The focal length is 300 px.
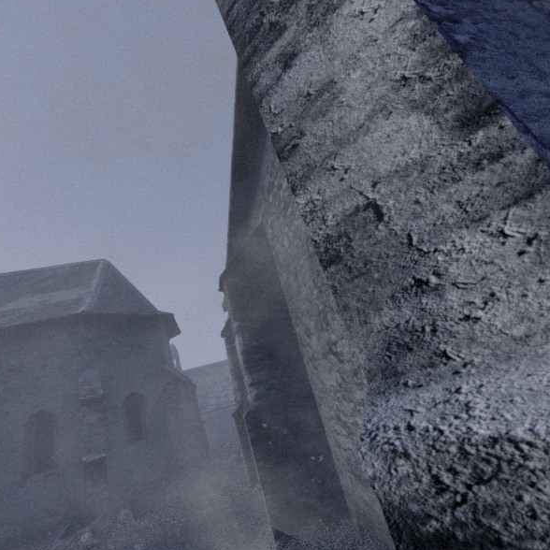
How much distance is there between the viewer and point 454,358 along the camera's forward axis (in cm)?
74

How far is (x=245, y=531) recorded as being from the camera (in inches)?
233

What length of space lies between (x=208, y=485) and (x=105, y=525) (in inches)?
120

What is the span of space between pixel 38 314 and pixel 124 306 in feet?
10.2

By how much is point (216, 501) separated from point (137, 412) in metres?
6.06

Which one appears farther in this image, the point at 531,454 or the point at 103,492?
the point at 103,492

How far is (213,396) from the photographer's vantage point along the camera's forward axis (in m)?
37.4

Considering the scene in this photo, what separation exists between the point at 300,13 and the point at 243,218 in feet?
22.3

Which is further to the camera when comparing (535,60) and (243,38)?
(535,60)

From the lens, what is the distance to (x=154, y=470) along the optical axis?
11423 mm

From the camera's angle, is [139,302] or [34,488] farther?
[139,302]

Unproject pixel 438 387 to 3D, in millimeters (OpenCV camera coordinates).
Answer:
(385, 266, 706)

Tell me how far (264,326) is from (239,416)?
4613 millimetres

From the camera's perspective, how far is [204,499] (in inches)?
320

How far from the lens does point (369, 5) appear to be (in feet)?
3.31

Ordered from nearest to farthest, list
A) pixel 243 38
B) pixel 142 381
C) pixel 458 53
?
pixel 243 38 < pixel 458 53 < pixel 142 381

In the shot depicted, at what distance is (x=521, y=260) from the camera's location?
0.69m

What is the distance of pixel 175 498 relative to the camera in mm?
9504

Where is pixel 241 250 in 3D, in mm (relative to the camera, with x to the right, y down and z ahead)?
(-682, -508, 6148)

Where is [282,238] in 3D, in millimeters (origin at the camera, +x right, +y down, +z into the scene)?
(144, -649, 5408)

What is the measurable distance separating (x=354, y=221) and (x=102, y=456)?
456 inches

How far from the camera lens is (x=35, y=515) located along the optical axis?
9.23 metres

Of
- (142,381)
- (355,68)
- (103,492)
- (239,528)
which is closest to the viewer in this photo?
(355,68)
